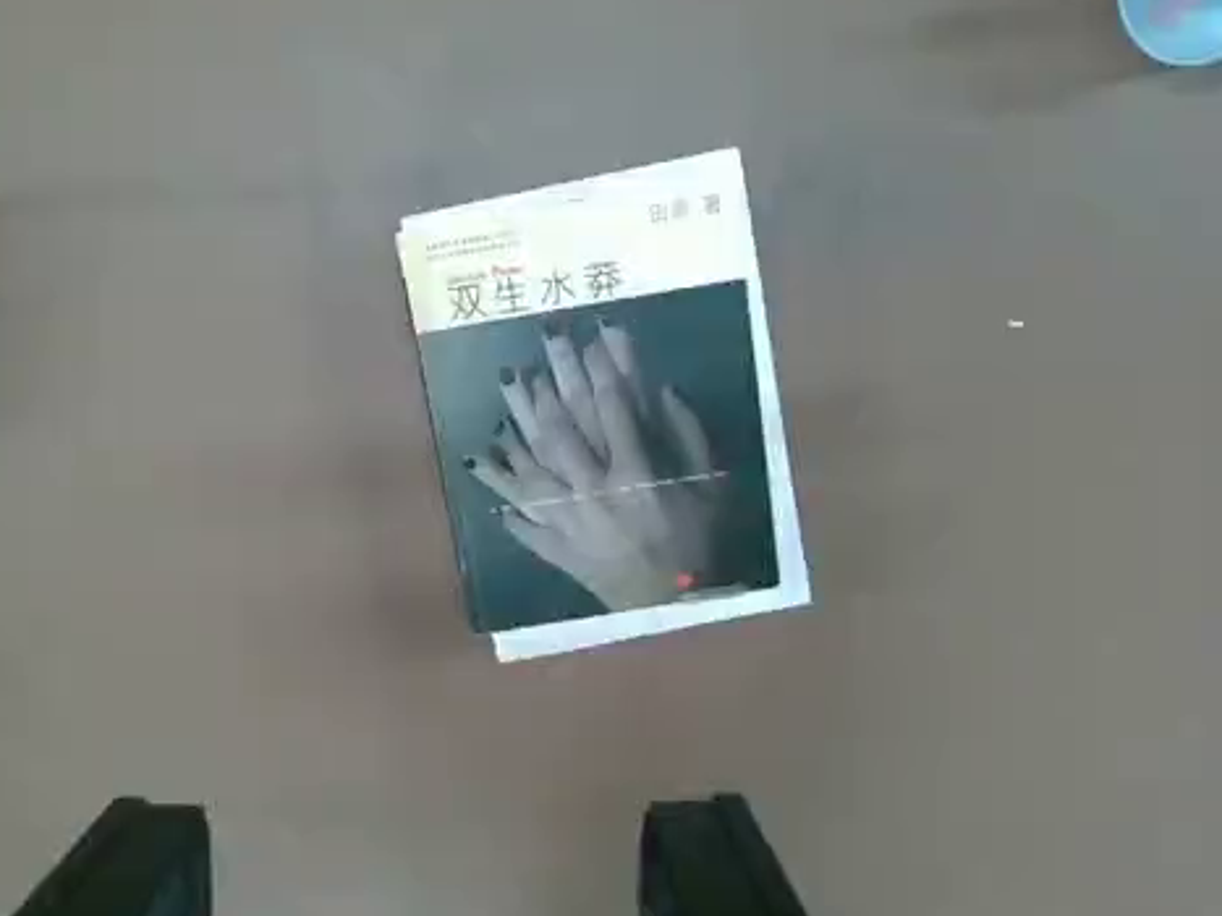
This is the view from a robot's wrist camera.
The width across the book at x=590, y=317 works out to 17.6 centimeters.
